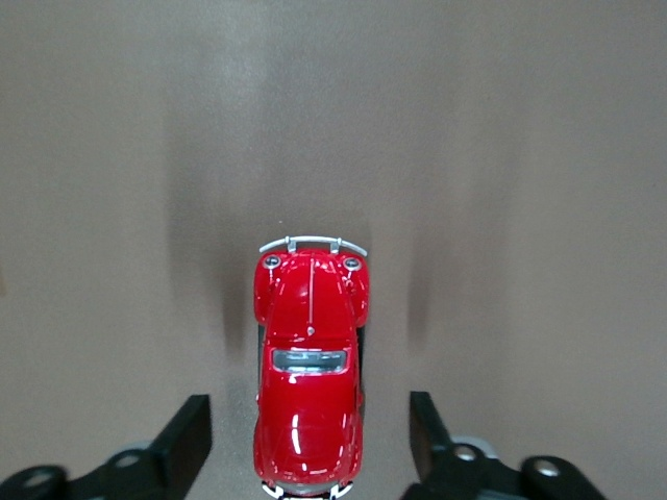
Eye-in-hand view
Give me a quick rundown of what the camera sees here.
A shiny red toy car with silver bumpers sits on a plain grey-brown surface, seen from above. Two black gripper fingers with metal screws come in from the bottom corners, one on each side of the car. Nothing else is lying on the surface.
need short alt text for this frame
Red toy car between black gripper fingers
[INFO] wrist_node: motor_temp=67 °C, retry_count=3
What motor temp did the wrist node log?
The wrist node logged a motor temp of 67 °C.
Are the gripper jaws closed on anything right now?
No, the jaws are open with a gap on both sides.
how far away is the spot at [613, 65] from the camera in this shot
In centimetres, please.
Close to 16.9 centimeters.
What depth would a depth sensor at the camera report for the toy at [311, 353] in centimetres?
Somewhere near 14.4 centimeters.
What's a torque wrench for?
It tightens a bolt or nut to a set torque so it's neither too loose nor overtightened.
